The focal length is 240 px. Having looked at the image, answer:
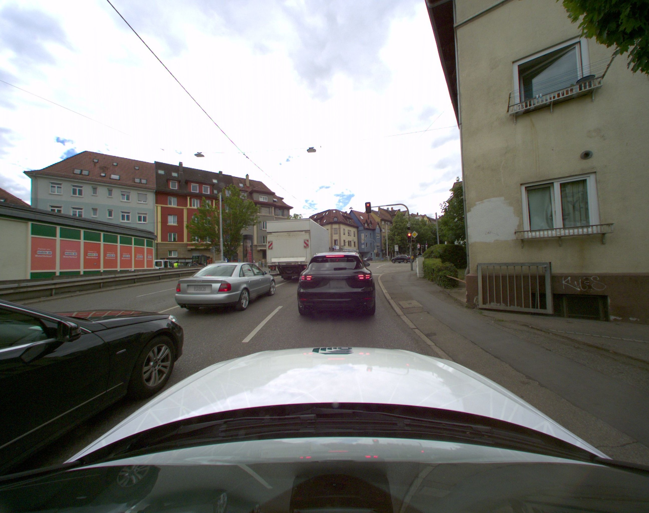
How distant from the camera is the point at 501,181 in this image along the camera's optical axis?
598cm

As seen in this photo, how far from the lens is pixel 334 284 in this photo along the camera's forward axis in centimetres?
571

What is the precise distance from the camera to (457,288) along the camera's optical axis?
8123 millimetres

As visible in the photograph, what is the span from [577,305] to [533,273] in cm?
100

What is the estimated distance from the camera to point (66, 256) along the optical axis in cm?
1241

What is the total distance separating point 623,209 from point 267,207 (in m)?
55.1

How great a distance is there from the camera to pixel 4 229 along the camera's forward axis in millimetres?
10115

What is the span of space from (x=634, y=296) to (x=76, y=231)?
69.6 ft

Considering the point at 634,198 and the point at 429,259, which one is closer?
the point at 634,198

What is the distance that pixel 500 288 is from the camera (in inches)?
230

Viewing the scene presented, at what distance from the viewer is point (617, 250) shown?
16.0 ft

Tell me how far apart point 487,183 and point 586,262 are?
2599 millimetres

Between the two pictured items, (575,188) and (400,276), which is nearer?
(575,188)

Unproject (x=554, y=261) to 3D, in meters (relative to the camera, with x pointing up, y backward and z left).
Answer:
(-0.13, -5.43, -5.05)

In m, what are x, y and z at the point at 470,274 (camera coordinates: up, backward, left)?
(-0.50, -6.24, -3.63)

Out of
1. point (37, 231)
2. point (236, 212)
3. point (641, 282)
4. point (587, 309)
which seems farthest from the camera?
point (236, 212)

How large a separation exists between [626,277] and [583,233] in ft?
3.49

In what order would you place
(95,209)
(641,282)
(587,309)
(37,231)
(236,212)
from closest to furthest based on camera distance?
(641,282)
(587,309)
(37,231)
(236,212)
(95,209)

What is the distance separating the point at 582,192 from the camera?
526 centimetres

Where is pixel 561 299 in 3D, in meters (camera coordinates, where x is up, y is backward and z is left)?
(-0.99, -5.46, -5.22)

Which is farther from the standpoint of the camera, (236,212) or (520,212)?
(236,212)

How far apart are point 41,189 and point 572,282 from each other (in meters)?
56.0

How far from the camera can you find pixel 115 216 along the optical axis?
39.5m
